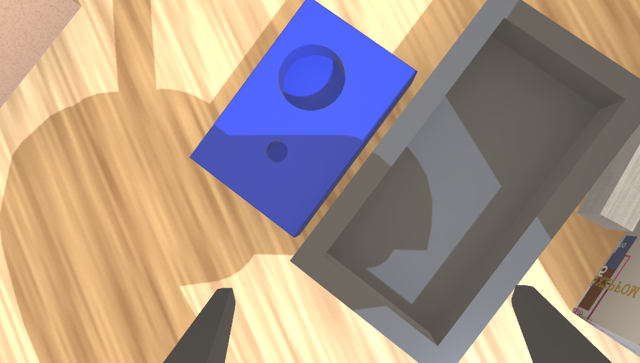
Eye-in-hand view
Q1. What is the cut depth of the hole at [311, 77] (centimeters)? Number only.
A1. 1

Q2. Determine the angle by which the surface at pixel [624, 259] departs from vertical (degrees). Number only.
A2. 0

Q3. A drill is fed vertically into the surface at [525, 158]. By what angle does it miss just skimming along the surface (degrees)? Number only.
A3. 90

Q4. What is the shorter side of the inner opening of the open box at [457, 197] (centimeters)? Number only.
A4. 5

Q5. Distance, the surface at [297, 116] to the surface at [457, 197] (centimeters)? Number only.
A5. 7

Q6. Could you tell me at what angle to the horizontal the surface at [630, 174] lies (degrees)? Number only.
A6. 0

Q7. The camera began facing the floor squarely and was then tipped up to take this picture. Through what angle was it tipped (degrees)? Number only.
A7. 6

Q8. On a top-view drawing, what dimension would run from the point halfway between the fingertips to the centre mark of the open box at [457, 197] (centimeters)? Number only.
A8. 5

